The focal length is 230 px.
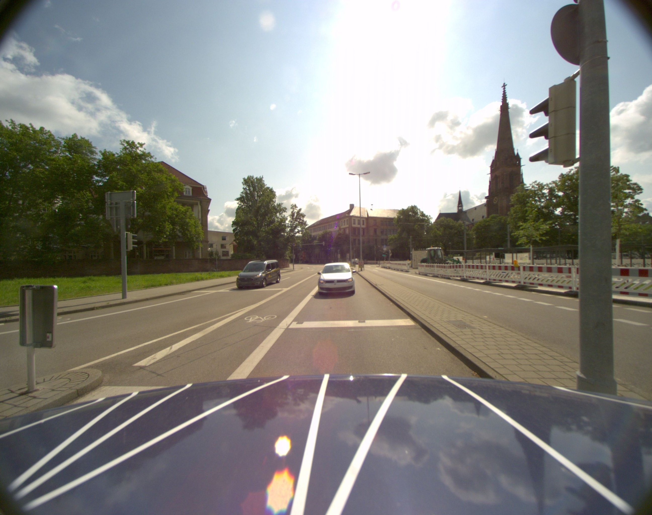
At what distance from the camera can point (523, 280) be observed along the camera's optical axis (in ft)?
35.9

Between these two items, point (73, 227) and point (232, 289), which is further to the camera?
point (73, 227)

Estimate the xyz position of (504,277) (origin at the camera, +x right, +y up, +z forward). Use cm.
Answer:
(1325, -133, 1713)

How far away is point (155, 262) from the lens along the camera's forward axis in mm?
34648

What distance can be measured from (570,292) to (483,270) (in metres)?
4.73

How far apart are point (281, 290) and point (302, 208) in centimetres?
4383

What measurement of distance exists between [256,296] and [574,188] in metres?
66.3

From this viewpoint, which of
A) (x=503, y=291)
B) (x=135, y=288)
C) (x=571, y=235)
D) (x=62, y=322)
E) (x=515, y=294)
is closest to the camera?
(x=62, y=322)

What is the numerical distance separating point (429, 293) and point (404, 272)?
17.8 m

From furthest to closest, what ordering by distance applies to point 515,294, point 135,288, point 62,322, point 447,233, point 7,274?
point 447,233 > point 7,274 > point 135,288 > point 515,294 > point 62,322

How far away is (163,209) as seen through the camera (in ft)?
104

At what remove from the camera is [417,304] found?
7.41 m

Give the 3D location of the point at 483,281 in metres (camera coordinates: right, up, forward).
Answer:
(9.30, -1.28, 13.64)

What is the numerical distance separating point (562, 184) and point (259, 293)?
6607 centimetres

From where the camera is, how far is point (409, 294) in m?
9.43

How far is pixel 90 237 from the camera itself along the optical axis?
29125 millimetres

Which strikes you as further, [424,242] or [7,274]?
[424,242]

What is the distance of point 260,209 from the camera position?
180ft

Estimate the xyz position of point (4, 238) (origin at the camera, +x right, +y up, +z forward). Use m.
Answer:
(-35.43, 2.41, 25.13)

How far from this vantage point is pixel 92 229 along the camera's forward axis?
88.9 feet

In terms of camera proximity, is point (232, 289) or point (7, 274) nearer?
point (232, 289)

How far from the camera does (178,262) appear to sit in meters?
36.2

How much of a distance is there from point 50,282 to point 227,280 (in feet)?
39.1
